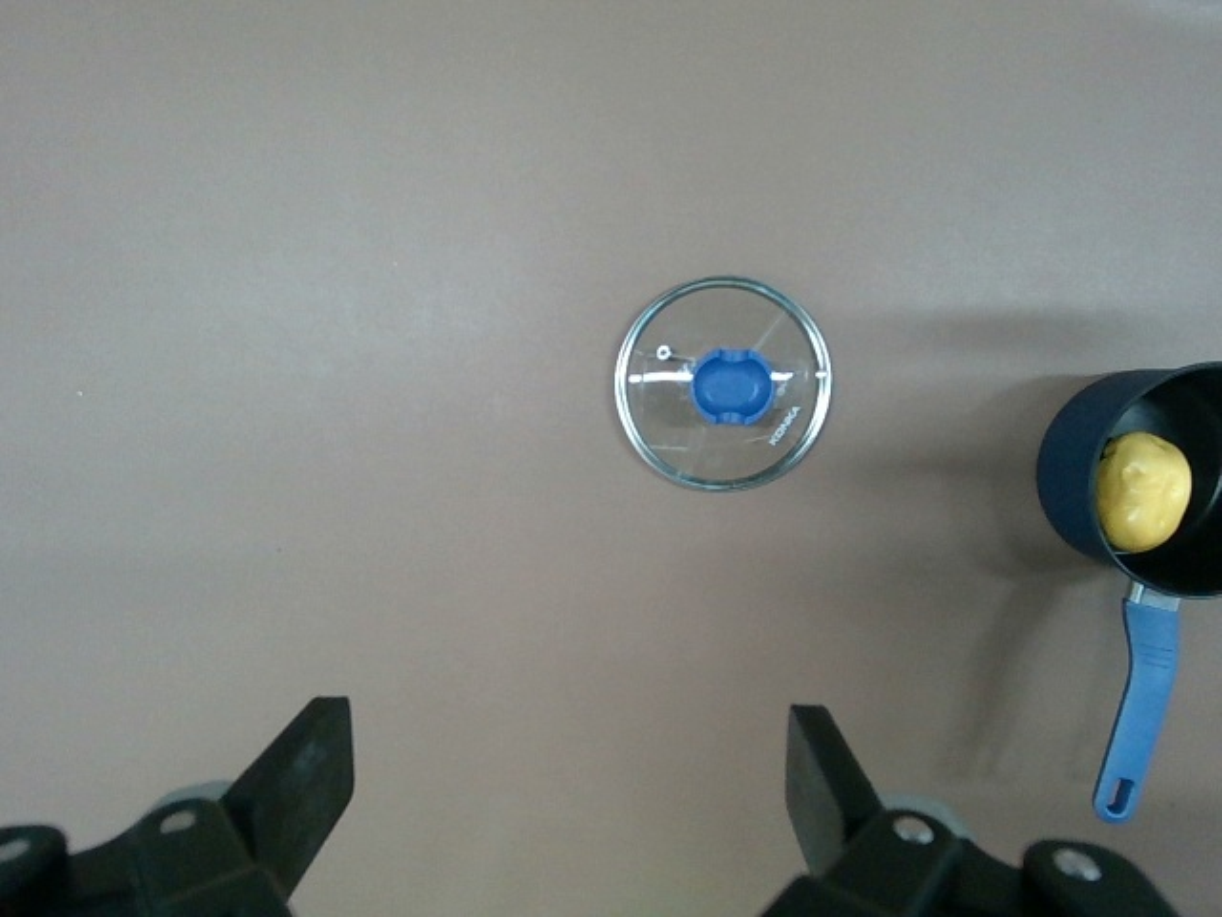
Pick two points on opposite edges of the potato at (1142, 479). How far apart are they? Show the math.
Actual size ≈ 9.1 cm
Edges: (1142, 432), (1142, 551)
Apparent size = 551 - 432 = 119 px
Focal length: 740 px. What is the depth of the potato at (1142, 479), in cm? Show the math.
Distance from the camera = focal length · actual size / apparent size = 740 · 9.1 / 119 = 56.6 cm
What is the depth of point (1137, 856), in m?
0.635
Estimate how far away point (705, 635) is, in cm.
62.1
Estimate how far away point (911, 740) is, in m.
0.629
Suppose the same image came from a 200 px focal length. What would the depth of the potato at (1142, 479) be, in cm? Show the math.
Distance from the camera = focal length · actual size / apparent size = 200 · 9.1 / 119 = 15.3 cm
